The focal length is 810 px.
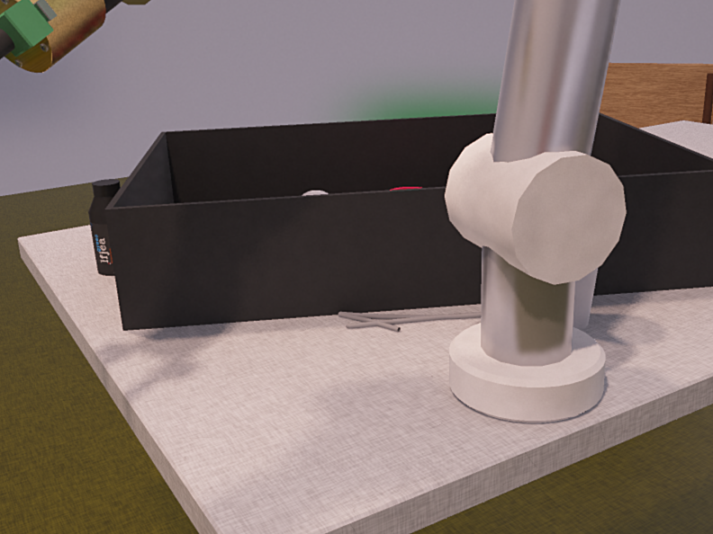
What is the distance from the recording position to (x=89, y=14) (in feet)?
1.607

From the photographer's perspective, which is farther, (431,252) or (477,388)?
(431,252)

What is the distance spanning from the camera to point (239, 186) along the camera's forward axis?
1137 mm

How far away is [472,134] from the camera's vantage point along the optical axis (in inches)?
45.07

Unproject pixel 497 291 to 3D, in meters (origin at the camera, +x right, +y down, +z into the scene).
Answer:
(0.102, 0.018, 0.589)

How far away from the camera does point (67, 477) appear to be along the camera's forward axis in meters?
2.066

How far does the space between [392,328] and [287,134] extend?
18.20 inches

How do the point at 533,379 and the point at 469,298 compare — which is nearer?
the point at 533,379

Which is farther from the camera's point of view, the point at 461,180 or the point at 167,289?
the point at 167,289

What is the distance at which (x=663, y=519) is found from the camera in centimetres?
181.8

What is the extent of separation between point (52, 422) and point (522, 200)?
2.116m

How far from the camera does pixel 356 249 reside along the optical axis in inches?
30.26

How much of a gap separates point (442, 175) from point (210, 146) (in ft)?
1.080

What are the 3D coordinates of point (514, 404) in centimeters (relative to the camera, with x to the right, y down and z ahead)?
(11.3, 9.9, 58.1)

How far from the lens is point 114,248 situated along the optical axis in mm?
745

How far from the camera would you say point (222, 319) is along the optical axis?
0.779 m

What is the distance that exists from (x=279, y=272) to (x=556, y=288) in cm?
28.9

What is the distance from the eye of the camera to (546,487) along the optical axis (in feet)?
6.384

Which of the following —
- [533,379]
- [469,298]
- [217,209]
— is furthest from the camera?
[469,298]

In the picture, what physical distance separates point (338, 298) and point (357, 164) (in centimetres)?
40.1

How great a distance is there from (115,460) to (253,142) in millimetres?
1316

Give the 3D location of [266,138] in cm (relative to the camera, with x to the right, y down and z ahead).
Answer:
(-12.5, -17.7, 111.9)

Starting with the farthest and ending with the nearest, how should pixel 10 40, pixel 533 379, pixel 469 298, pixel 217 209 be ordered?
pixel 469 298
pixel 217 209
pixel 533 379
pixel 10 40
